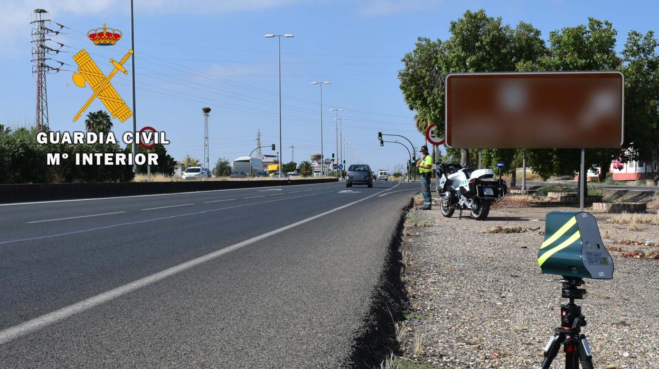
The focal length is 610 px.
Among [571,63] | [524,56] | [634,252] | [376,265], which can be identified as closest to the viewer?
[376,265]

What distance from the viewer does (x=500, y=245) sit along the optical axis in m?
9.40

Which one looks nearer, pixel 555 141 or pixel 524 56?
pixel 555 141

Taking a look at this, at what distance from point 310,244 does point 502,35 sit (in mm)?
14233

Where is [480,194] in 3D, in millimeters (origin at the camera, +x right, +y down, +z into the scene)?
(3264, 222, 13242)

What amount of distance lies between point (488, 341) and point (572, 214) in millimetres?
2289

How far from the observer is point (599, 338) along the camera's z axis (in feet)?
14.5

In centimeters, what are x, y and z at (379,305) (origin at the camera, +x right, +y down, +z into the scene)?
(42, 101, 514)

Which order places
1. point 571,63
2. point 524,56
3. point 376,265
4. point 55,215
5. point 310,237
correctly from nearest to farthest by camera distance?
point 376,265 → point 310,237 → point 55,215 → point 571,63 → point 524,56

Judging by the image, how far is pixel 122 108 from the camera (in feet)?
123

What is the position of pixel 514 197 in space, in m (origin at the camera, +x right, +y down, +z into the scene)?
(7.59, 0.55, 25.17)

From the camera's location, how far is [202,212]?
52.0 feet

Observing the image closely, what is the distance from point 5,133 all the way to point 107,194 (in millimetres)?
4667

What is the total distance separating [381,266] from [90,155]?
2376cm

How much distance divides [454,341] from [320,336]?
985 millimetres

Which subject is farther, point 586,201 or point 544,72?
point 586,201

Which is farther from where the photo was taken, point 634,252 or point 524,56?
point 524,56

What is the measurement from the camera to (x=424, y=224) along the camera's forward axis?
41.6 ft

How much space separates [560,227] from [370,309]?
2.76 meters

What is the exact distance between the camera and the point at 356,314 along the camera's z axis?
15.4 ft

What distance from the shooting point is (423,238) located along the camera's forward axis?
10570 millimetres

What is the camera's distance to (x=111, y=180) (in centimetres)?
2961

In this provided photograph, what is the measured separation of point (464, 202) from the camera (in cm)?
1395
